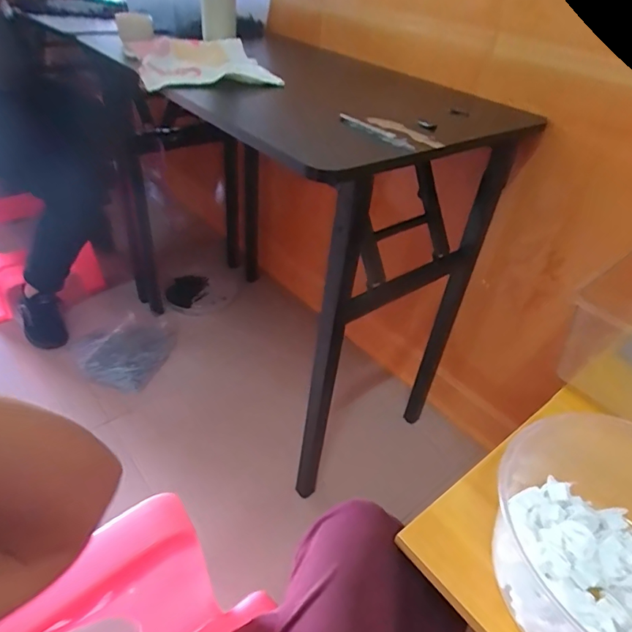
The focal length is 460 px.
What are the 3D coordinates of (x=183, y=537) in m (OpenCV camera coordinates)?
(-0.123, 0.205, 0.429)

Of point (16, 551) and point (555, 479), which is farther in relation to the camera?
point (555, 479)

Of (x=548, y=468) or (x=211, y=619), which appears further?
(x=211, y=619)

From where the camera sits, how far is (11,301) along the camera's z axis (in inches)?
52.56

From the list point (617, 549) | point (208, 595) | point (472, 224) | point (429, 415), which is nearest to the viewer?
point (617, 549)

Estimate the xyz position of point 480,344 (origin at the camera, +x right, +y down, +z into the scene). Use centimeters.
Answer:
(37.7, 6.4, 105.7)

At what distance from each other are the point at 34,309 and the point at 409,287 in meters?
1.100

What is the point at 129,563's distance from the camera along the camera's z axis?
40.4 cm

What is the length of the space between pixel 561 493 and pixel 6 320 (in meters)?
1.469

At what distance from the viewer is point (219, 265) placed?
5.326 ft

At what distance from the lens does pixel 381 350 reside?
129.2 centimetres

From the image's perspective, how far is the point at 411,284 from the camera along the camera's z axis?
790 millimetres

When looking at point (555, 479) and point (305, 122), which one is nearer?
point (555, 479)

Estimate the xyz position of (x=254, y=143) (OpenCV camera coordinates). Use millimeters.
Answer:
(-137, -386, 1036)

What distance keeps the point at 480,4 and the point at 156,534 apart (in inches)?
65.41

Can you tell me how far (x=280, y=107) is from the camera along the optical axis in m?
0.969

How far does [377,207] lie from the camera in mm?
1113

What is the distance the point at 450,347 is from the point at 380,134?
2.029ft

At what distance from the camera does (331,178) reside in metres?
0.542

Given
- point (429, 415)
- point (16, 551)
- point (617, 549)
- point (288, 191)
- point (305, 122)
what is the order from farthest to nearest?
point (288, 191) > point (429, 415) > point (305, 122) > point (617, 549) > point (16, 551)

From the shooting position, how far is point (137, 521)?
41.9cm

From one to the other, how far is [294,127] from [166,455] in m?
0.878

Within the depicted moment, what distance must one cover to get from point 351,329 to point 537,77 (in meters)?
0.700
